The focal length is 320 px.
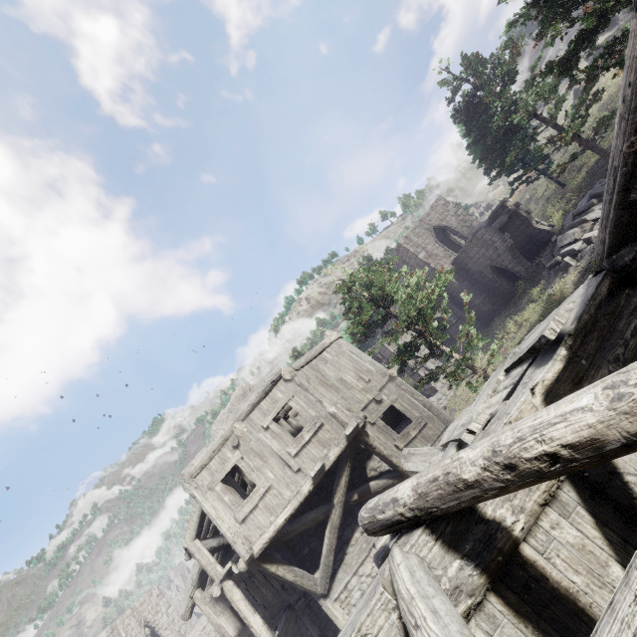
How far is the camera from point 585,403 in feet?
6.57

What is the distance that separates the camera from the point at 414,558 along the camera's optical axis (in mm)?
3139

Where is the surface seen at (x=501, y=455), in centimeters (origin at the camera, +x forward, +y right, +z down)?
(248, 142, 106)

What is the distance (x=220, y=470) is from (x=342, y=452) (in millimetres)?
3758

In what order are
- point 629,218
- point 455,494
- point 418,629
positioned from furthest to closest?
point 629,218
point 455,494
point 418,629

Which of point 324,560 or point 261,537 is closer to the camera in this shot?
point 261,537

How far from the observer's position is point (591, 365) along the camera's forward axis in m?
3.80

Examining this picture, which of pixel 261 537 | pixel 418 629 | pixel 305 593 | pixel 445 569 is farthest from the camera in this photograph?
pixel 305 593

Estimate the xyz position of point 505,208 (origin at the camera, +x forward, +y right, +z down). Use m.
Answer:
(22.39, 13.12, -7.73)

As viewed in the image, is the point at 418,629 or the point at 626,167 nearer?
the point at 418,629

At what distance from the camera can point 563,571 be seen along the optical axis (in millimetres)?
3322

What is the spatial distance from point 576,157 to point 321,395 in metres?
18.5

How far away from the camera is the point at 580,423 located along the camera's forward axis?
2010 millimetres

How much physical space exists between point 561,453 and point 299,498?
8.48 meters

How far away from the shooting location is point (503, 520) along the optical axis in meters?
3.32

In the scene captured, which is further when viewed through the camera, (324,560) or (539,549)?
(324,560)

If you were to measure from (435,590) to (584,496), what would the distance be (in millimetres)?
2241

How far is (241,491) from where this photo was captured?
1156 centimetres

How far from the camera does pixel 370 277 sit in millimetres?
14992

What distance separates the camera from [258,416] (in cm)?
1006

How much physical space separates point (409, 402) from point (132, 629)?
1034 inches

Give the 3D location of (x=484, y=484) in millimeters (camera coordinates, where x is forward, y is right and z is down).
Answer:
(2643, 1375, 1375)

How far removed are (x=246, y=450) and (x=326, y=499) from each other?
361 centimetres
